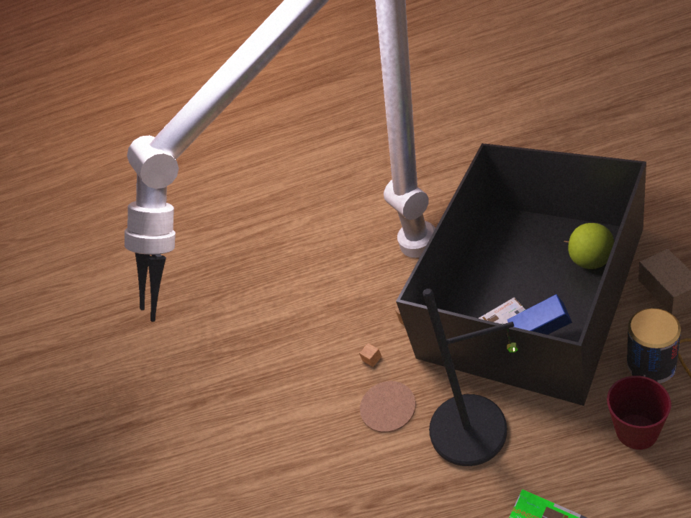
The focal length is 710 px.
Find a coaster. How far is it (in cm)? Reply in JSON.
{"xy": [387, 406], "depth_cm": 123.2}
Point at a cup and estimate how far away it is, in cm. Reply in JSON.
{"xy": [638, 410], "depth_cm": 109.6}
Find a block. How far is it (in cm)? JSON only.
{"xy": [543, 316], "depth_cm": 117.7}
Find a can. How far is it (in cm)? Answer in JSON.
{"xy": [653, 344], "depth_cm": 105.9}
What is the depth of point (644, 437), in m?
1.03
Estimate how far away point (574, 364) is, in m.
1.06
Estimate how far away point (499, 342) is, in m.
1.11
